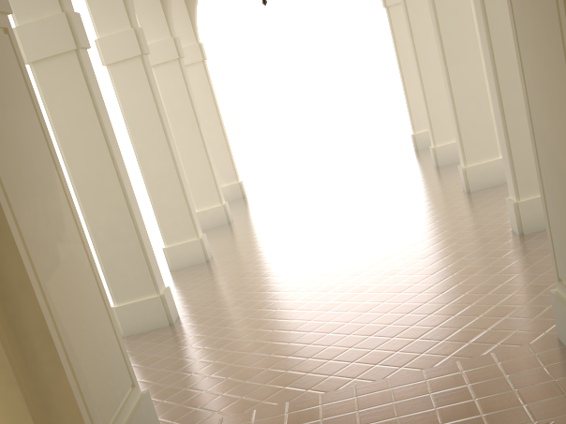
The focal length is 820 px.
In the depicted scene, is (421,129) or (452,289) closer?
(452,289)

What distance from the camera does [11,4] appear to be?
10.2 meters

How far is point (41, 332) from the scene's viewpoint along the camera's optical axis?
17.8 ft

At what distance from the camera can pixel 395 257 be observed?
11.1 meters

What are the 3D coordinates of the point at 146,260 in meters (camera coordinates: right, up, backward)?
(-1.77, -0.64, -10.73)

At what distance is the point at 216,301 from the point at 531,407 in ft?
20.8

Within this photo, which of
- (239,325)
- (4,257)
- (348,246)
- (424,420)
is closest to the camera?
(4,257)

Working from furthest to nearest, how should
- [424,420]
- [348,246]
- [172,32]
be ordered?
1. [172,32]
2. [348,246]
3. [424,420]

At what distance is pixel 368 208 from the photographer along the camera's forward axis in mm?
15387

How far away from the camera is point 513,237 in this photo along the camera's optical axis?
1045 cm

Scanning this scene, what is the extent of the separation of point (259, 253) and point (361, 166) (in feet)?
27.6

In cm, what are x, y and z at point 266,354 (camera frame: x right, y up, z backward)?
(-17, -148, -846)

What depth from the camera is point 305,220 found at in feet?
52.5

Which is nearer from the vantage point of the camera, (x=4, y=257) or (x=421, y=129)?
(x=4, y=257)

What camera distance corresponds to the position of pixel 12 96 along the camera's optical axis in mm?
6095

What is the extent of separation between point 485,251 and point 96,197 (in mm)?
4919

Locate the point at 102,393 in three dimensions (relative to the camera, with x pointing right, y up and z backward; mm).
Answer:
(-1357, -1355, -6043)

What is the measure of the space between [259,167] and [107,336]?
23.2 meters

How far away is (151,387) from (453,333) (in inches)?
124

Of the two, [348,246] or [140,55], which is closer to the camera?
[348,246]

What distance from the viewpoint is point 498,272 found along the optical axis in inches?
358

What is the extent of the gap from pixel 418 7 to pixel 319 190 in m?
4.54

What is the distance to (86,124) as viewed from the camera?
10448 mm
